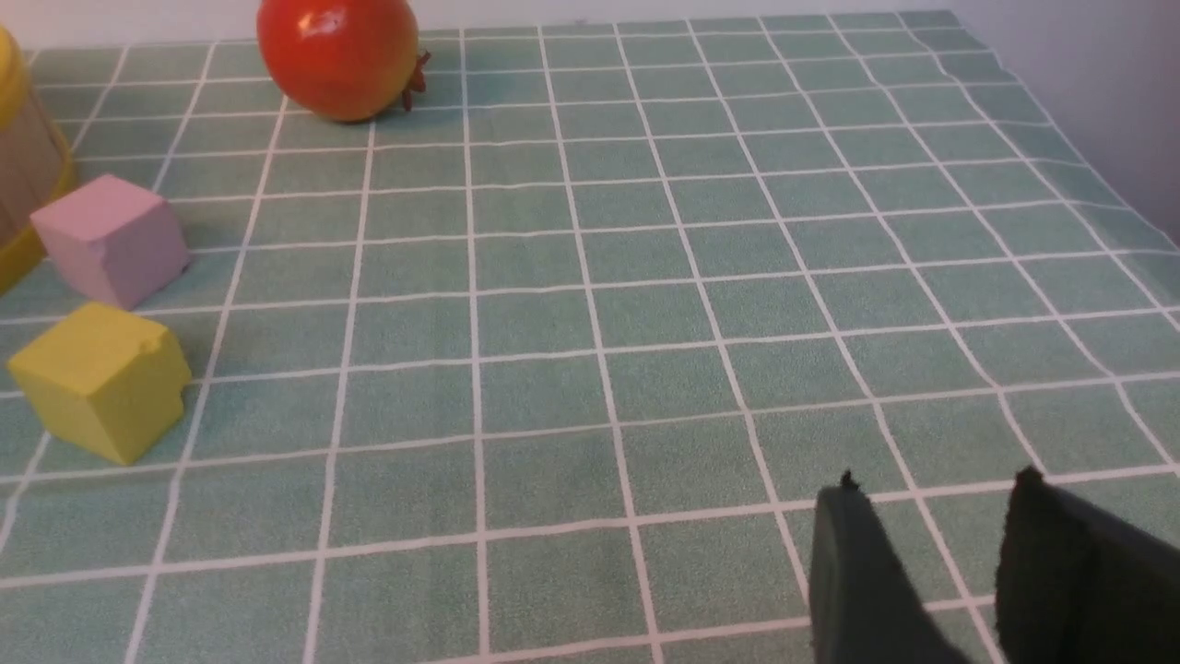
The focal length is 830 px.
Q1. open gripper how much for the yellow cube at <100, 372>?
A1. 5.3 cm.

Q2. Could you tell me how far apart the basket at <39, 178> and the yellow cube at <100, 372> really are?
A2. 14.2 cm.

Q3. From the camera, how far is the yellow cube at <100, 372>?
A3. 26.3 cm.

